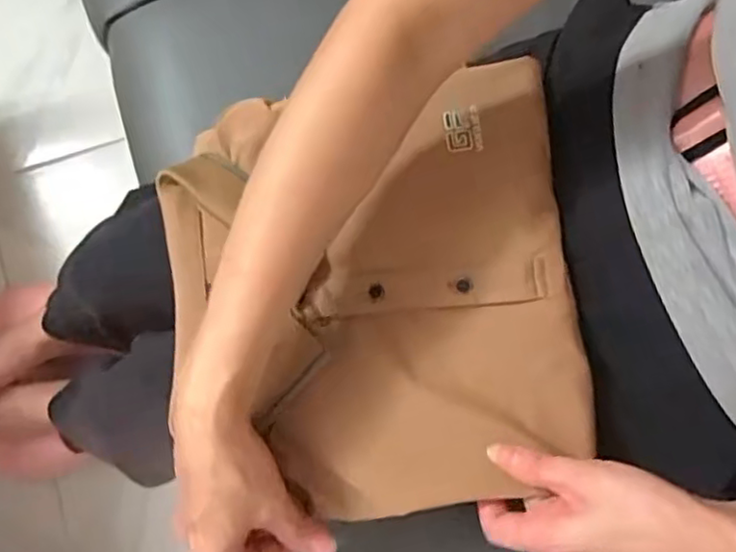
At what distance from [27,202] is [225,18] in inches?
21.19

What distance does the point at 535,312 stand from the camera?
0.388m

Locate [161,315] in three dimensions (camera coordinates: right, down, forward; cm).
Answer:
(-15.6, 3.0, 47.7)

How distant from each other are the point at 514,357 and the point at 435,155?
13.8 centimetres

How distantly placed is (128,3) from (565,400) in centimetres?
50.4

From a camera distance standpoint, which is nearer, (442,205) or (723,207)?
(723,207)

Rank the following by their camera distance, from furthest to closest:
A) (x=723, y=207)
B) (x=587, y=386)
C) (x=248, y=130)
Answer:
(x=248, y=130)
(x=587, y=386)
(x=723, y=207)

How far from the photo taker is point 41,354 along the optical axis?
2.462 feet

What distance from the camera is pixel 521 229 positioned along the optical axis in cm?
40.0

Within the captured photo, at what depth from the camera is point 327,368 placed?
15.68 inches

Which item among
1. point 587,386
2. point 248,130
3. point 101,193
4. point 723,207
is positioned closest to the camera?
point 723,207

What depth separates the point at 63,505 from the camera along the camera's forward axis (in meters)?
0.872

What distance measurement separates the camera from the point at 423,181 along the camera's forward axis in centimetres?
41.2

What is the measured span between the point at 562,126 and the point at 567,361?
6.21 inches

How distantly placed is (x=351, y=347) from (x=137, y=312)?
17.8 cm

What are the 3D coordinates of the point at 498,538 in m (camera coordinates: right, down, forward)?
(0.074, 0.148, 0.358)

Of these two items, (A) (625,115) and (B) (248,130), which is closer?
(A) (625,115)

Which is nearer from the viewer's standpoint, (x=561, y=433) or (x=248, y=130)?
(x=561, y=433)

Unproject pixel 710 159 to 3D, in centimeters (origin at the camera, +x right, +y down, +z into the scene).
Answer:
(18.7, -6.4, 34.8)

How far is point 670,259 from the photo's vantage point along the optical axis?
34.7 cm

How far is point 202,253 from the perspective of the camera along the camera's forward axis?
0.414 m

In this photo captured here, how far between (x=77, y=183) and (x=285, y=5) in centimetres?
51.4

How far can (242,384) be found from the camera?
12.85 inches
